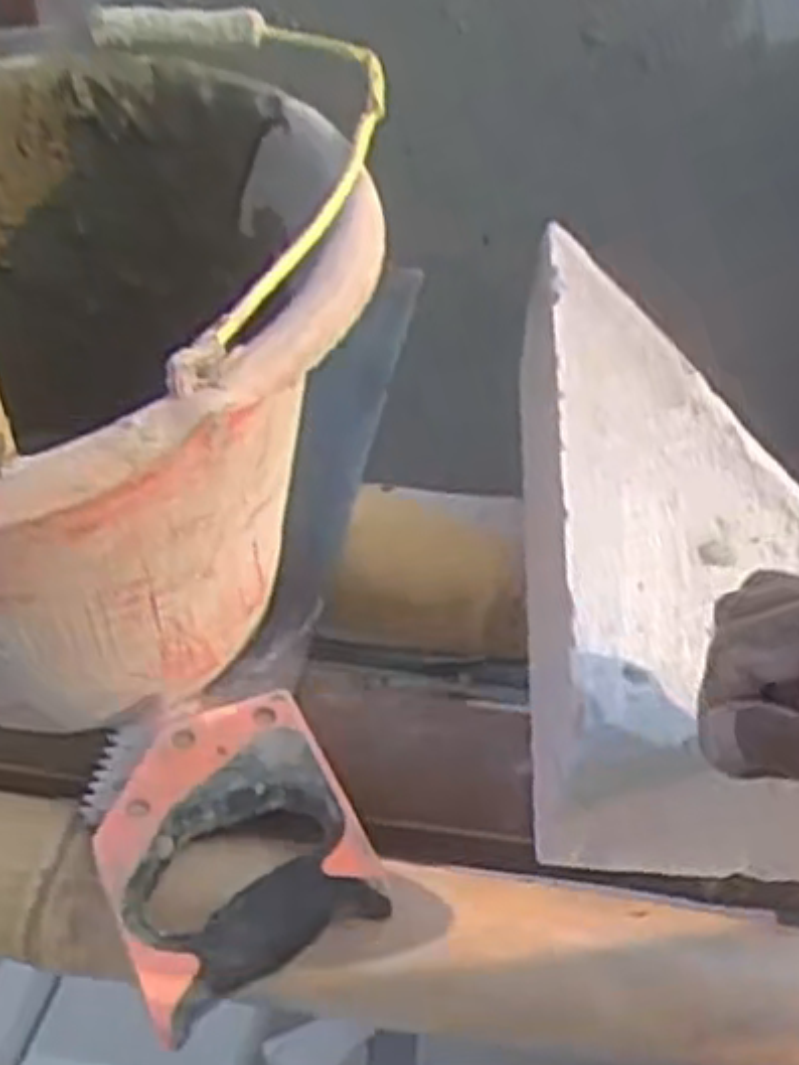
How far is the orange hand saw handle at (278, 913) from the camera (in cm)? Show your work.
Opposite edges: (133, 726), (265, 980)
True span ~ 12.5 cm
Span in pixels = sqrt((265 - 133)**2 + (980 - 726)**2) = 286 px
Focal length ~ 1370 px
Depth = focal length * true span / span in pixels = 1370 * 12.5 / 286 = 59.9 cm
